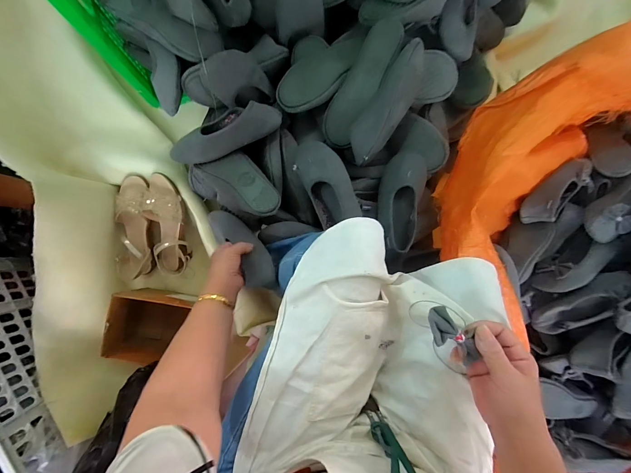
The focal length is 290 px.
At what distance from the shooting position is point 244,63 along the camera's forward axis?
1.775 feet

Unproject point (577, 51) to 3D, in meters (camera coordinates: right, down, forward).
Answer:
(0.502, -0.354, 0.556)

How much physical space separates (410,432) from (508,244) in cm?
60.1

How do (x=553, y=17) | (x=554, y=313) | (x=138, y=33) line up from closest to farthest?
(x=138, y=33), (x=554, y=313), (x=553, y=17)

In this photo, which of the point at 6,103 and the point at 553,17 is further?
the point at 553,17

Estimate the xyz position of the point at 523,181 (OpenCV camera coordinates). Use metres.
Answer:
(0.532, -0.142, 0.744)

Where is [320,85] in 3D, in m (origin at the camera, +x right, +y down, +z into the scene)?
(0.009, -0.312, 0.597)

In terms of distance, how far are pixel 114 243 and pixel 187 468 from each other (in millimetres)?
616

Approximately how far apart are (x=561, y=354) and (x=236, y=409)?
81.0 centimetres

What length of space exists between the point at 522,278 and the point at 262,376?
2.323 feet

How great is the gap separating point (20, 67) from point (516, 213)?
137.8 cm

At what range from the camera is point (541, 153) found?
77.3cm

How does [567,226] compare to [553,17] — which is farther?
[553,17]

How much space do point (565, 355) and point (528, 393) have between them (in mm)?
603

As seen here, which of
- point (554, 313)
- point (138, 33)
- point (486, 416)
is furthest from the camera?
point (554, 313)

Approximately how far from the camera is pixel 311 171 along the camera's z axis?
0.595 metres

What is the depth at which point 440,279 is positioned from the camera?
0.435 metres

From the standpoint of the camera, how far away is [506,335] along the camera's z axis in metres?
0.339

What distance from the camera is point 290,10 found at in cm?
58.9

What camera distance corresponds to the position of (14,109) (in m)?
0.733

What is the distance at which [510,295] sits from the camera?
60.9 cm

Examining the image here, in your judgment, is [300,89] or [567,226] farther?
[567,226]

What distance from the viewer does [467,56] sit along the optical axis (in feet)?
2.279
